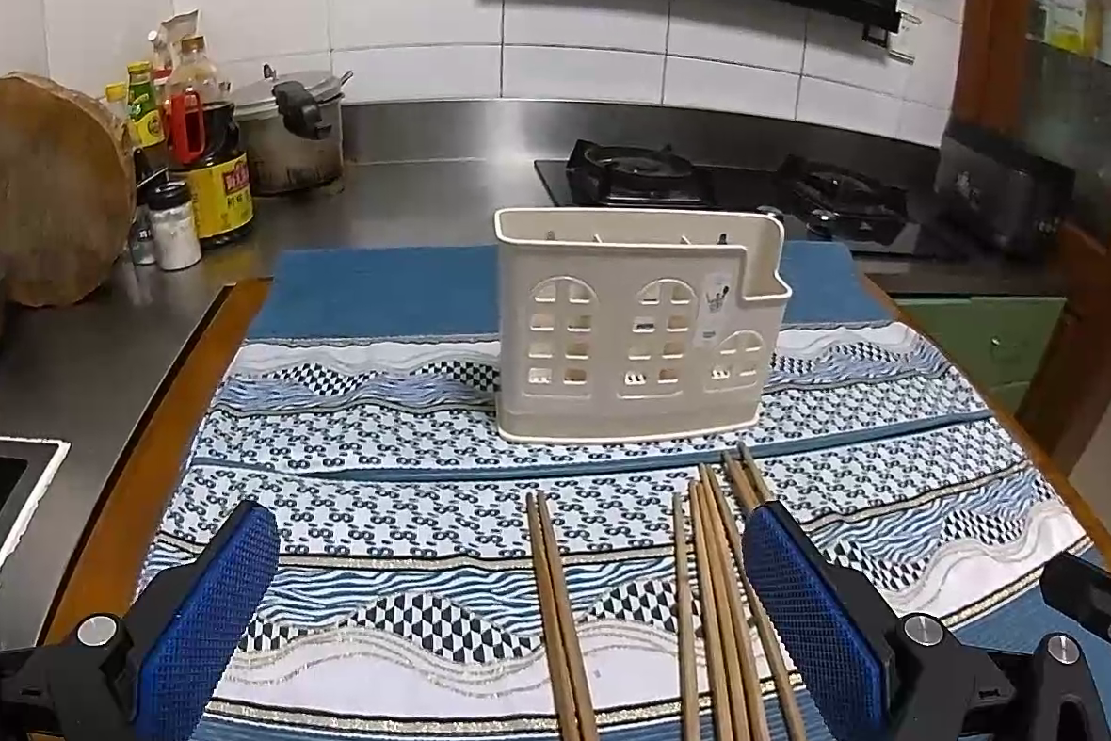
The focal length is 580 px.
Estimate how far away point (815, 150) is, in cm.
112.8
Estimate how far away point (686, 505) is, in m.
0.344
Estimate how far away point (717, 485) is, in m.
0.351
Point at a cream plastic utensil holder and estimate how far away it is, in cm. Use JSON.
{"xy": [637, 323], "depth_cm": 34.3}
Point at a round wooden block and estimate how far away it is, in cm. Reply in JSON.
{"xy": [25, 166], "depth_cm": 47.4}
